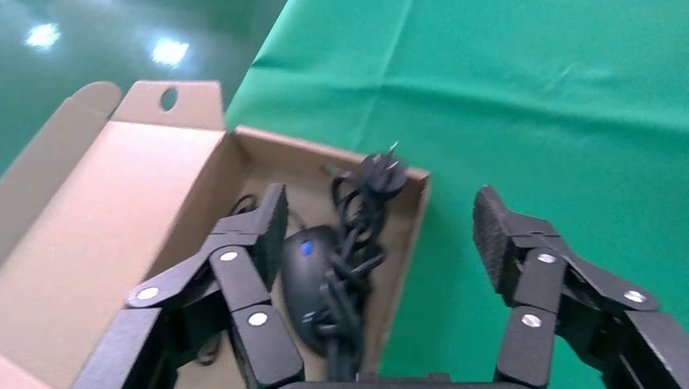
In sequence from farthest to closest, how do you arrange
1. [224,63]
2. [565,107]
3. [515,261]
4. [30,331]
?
[224,63], [565,107], [30,331], [515,261]

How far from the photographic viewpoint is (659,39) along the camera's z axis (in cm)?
39.5

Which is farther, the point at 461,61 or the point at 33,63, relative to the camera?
the point at 33,63

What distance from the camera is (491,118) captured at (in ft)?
1.25

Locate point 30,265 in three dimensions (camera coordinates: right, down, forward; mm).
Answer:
(-252, 57, 340)

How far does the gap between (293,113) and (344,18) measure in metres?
0.14

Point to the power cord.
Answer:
(358, 230)

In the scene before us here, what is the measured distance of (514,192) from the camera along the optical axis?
1.142ft

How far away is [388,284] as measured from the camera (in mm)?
320

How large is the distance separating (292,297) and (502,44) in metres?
0.33

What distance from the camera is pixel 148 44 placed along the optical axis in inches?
19.52

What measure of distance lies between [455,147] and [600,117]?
0.14 metres

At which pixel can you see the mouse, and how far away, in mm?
[306,280], 296 mm

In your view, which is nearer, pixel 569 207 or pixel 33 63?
pixel 569 207

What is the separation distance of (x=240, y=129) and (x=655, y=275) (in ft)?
1.13

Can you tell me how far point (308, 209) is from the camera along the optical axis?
1.185 ft

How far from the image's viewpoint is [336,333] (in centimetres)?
26.6

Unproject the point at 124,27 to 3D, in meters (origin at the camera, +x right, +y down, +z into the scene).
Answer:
(-0.272, -0.208, 0.518)

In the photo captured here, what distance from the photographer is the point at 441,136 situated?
38.2 centimetres
